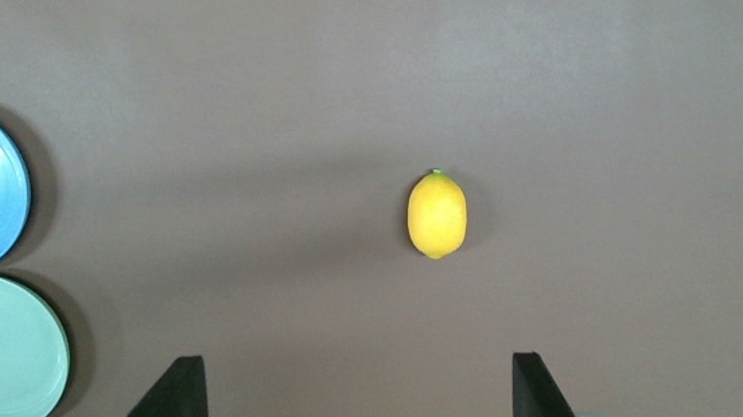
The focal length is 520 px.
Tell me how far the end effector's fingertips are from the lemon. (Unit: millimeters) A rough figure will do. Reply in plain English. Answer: The gap is 362 mm.
